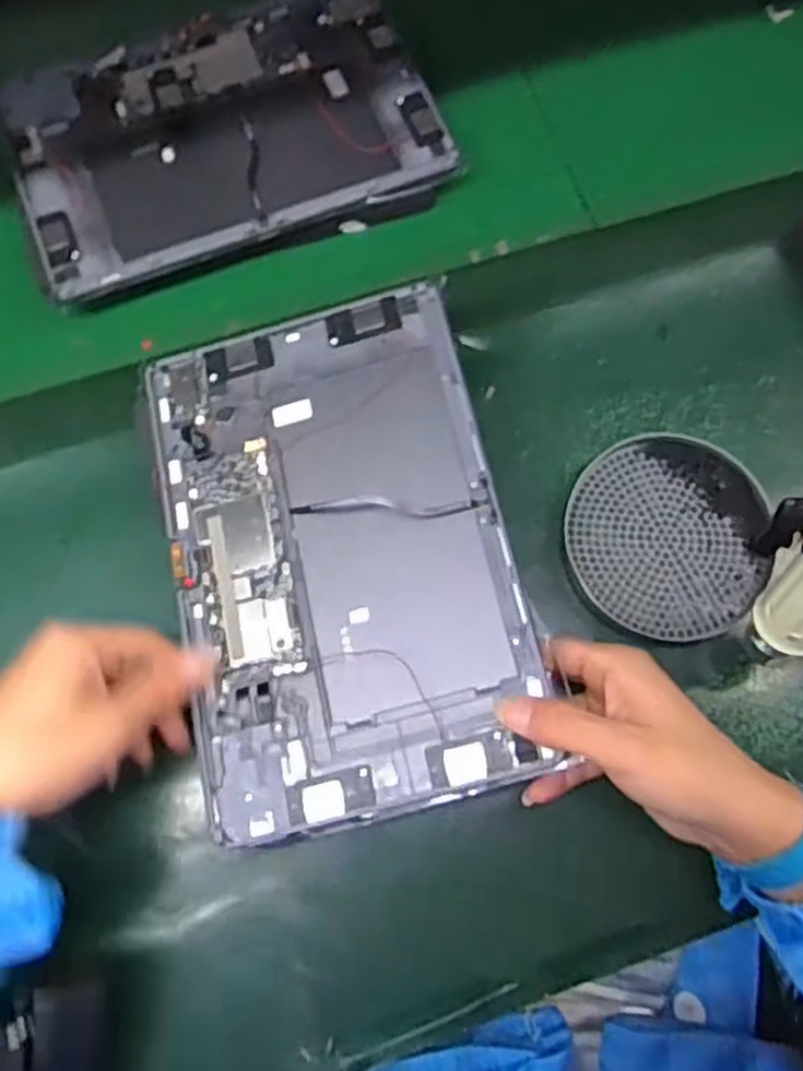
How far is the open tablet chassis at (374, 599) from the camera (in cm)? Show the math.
Edges: (266, 327), (400, 814)
Physical size: about 25.3 cm
Size in the image = sqrt((400 - 266)^2 + (814 - 327)^2) = 505 px
Focal length: about 860 px
Depth = focal length * physical size / size in the image = 860 * 25.3 / 505 = 43.1 cm
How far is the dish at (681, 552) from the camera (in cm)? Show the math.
Edges: (663, 433), (663, 644)
Physical size: about 11.8 cm
Size in the image = 644 - 433 = 211 px
Depth = focal length * physical size / size in the image = 860 * 11.8 / 211 = 48.1 cm
